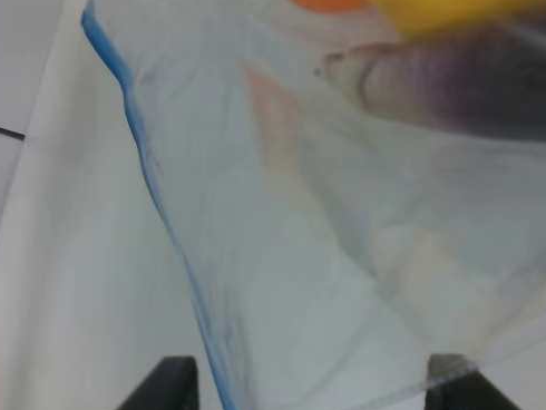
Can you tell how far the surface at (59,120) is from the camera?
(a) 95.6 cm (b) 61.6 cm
(b) 61.6 cm
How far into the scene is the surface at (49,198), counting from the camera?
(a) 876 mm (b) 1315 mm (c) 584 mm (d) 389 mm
(c) 584 mm
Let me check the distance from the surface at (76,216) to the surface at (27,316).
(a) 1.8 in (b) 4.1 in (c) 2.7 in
(b) 4.1 in
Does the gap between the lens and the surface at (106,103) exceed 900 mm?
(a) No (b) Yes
(a) No
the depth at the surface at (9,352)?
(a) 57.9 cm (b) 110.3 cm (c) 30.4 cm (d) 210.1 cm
(a) 57.9 cm
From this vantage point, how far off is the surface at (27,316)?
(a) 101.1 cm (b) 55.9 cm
(b) 55.9 cm
